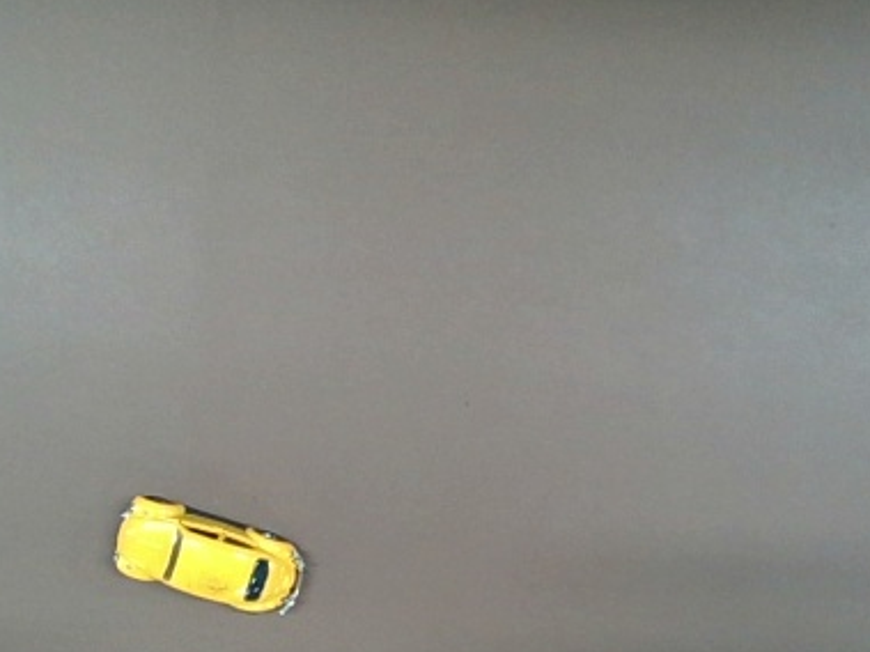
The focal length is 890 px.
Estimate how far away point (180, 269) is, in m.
0.52
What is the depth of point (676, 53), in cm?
51.8
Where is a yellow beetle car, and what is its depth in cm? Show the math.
Location: (203, 554)
Endpoints: (120, 529), (298, 584)
Apparent size = sqrt((298 - 120)^2 + (584 - 529)^2) = 186 px
True size ≈ 10.6 cm
Depth = focal length * true size / apparent size = 890 * 10.6 / 186 = 50.7 cm
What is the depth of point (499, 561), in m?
0.54
